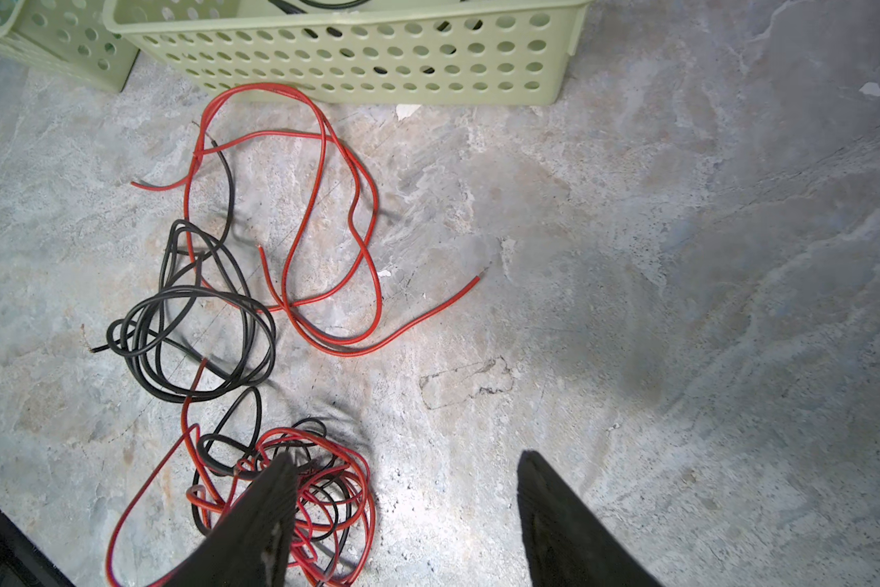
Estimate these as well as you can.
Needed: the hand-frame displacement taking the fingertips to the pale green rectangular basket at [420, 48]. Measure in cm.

Right 1.0 cm, then up 10.8 cm, then forward 16.6 cm.

